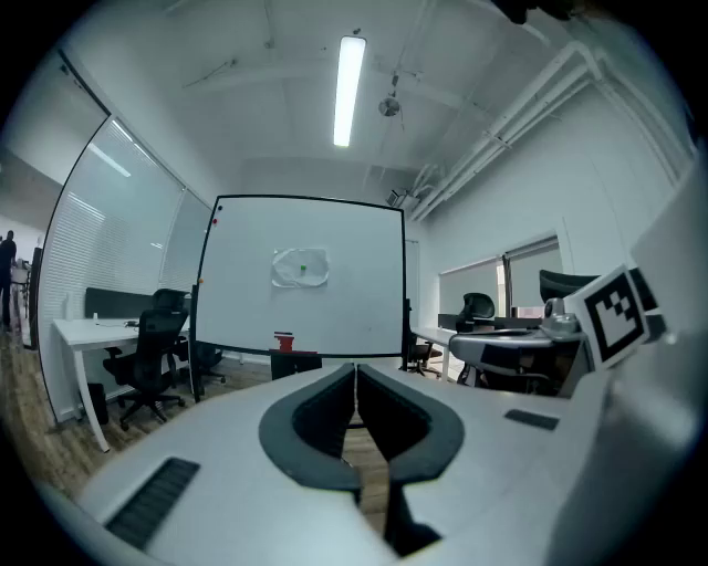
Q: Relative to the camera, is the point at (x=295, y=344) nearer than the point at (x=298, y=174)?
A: yes
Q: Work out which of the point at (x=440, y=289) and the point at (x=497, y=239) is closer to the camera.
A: point at (x=497, y=239)
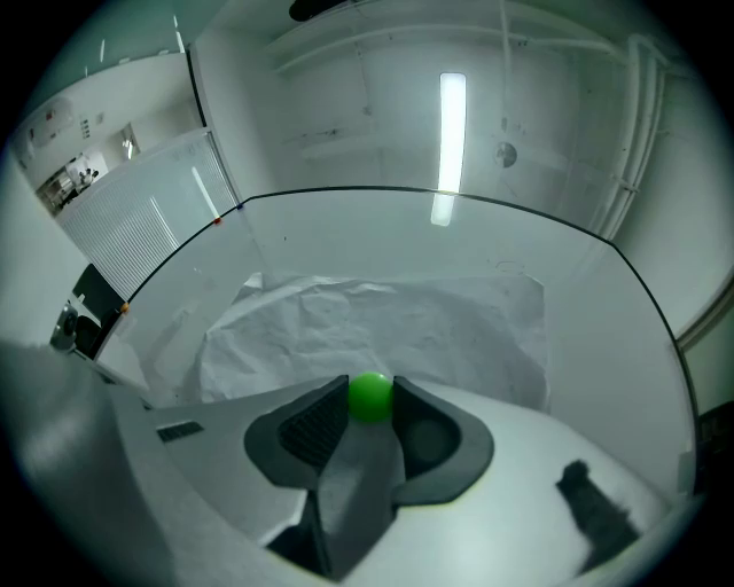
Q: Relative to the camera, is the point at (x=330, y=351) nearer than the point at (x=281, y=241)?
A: yes
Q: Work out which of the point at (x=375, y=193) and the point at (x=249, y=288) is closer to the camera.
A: point at (x=249, y=288)
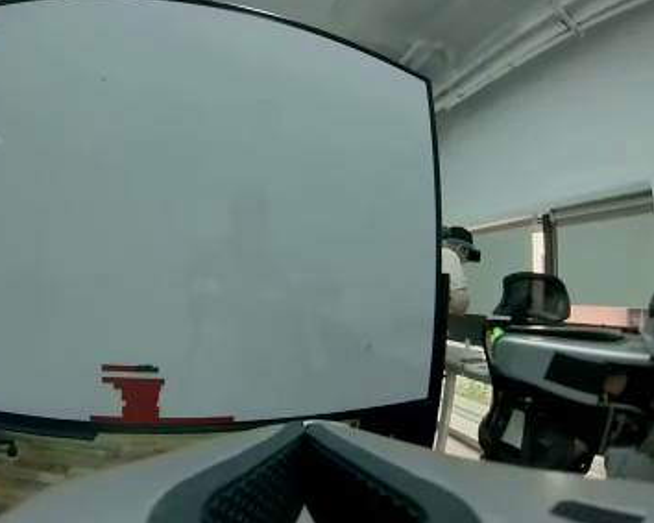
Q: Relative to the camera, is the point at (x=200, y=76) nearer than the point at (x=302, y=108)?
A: yes
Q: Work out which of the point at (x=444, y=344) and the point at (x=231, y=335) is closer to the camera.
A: point at (x=231, y=335)
